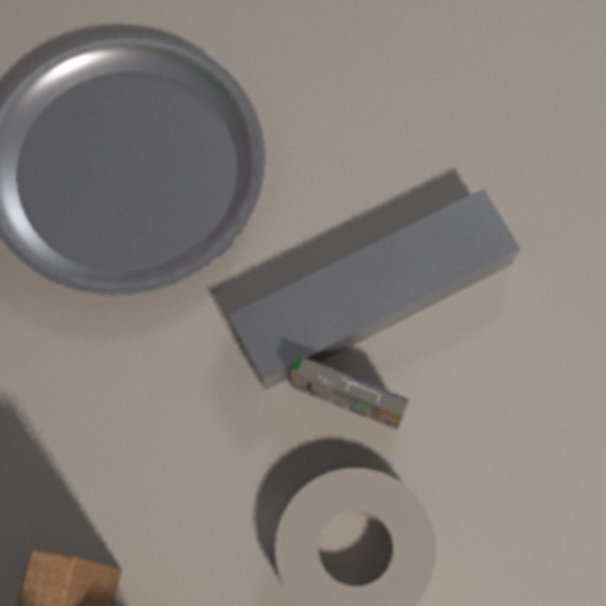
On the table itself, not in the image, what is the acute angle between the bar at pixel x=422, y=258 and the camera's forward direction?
around 65 degrees
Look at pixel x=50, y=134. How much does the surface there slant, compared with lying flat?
around 0 degrees
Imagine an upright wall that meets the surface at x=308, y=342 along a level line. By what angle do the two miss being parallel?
around 89 degrees
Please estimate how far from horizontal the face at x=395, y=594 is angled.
around 0 degrees
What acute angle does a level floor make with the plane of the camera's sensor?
around 18 degrees
